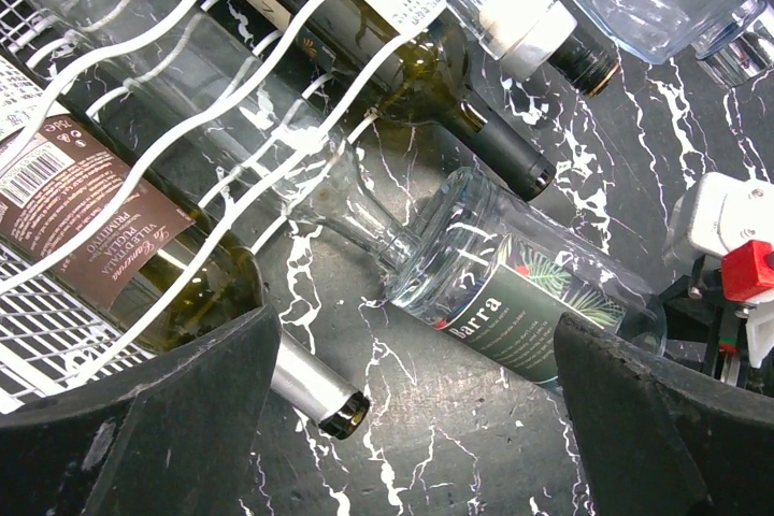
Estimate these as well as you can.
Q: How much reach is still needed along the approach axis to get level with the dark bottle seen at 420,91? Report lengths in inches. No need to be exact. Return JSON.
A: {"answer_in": 7}
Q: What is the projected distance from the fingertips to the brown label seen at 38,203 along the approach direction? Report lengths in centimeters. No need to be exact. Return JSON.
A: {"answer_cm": 7}
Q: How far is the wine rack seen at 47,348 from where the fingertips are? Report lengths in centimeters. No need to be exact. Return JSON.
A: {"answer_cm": 14}
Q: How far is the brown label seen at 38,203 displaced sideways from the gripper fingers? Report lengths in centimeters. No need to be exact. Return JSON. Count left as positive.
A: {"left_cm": 16}
